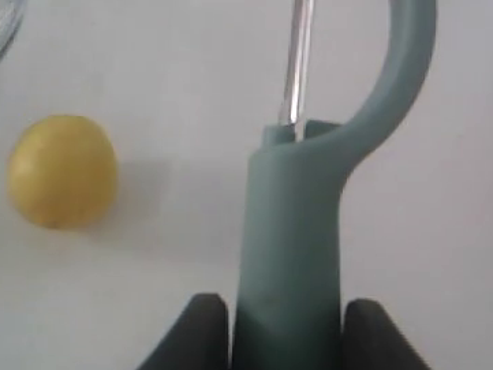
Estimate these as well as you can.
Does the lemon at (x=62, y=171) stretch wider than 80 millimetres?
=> No.
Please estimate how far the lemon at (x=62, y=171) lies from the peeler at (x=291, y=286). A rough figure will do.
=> 26 centimetres.
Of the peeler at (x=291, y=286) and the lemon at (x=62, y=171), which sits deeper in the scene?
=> The lemon.
